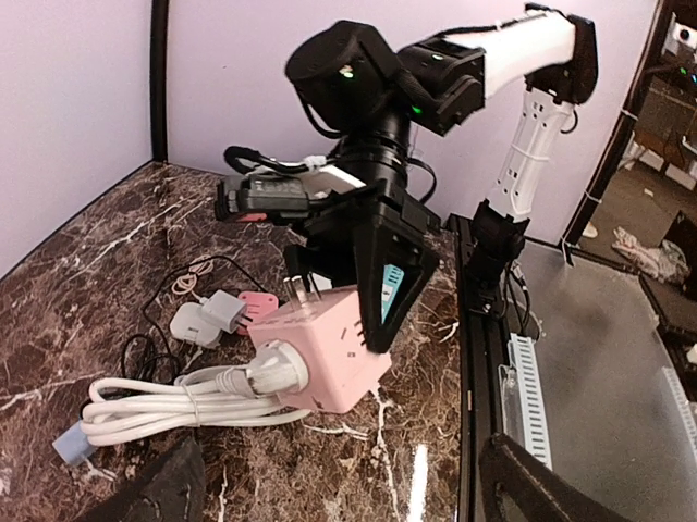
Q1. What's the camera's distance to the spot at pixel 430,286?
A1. roughly 23.5 in

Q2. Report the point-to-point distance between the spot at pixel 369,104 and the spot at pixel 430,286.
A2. roughly 15.6 in

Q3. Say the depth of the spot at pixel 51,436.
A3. roughly 11.4 in

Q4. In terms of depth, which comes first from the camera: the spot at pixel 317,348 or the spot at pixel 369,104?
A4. the spot at pixel 317,348

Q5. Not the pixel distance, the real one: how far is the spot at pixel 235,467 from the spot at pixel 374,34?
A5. roughly 15.6 in

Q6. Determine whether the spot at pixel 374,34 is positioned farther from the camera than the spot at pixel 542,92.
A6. nope

